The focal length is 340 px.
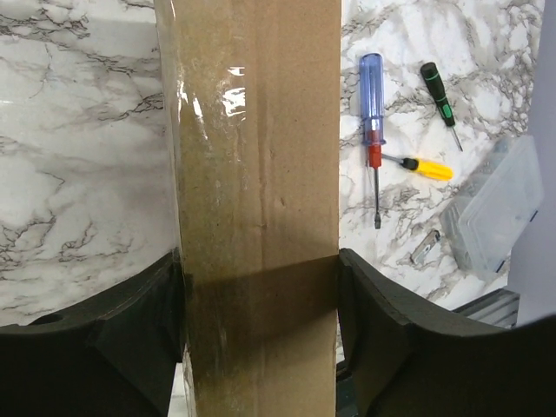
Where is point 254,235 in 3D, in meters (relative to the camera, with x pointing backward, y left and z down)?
(-0.121, 0.009, 0.008)

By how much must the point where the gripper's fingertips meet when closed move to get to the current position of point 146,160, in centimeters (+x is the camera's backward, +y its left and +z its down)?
(-12.0, 10.0, -6.0)

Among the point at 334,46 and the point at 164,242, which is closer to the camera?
the point at 334,46

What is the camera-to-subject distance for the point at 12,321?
23.9 cm

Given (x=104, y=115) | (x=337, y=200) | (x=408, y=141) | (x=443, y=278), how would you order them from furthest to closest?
(x=443, y=278) → (x=408, y=141) → (x=104, y=115) → (x=337, y=200)

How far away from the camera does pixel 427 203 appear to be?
0.476m

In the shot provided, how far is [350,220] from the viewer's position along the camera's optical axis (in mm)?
400

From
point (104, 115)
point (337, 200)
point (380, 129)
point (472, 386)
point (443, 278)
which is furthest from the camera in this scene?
point (443, 278)

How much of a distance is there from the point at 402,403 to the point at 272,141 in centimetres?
8.6

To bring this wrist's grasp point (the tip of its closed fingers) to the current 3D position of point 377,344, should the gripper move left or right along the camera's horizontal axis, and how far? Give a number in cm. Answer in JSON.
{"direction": "right", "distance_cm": 3.2}

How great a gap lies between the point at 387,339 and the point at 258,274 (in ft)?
0.181

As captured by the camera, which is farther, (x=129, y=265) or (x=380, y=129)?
(x=380, y=129)

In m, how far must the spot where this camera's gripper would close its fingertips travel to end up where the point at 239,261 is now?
0.030

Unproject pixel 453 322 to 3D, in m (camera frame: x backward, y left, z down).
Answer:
(-0.069, -0.035, 0.022)

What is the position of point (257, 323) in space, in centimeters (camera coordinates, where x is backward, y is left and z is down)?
(-12.4, 0.9, 4.1)

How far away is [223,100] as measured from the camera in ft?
0.368

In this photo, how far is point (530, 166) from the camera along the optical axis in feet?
1.749

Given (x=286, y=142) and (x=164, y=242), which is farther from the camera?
(x=164, y=242)

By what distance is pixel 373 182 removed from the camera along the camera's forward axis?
410 millimetres

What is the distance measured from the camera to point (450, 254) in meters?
0.531

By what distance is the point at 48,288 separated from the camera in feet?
0.811

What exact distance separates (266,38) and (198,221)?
65 mm

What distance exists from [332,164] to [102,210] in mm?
203

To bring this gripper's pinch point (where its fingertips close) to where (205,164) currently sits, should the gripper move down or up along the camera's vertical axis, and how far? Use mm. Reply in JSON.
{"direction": "up", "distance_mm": 35}

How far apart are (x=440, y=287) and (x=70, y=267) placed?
19.61 inches

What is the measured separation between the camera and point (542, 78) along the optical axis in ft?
1.922
